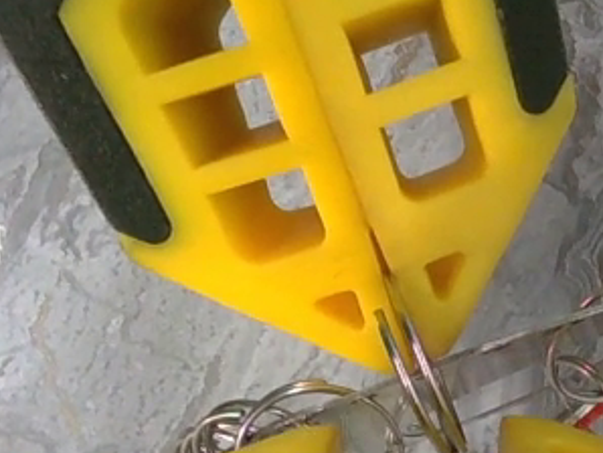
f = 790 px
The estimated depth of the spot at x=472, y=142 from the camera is 85 millimetres.
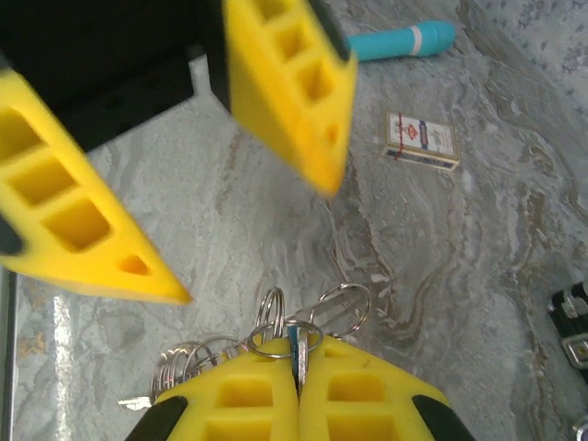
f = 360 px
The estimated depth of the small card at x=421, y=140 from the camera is 407 millimetres.
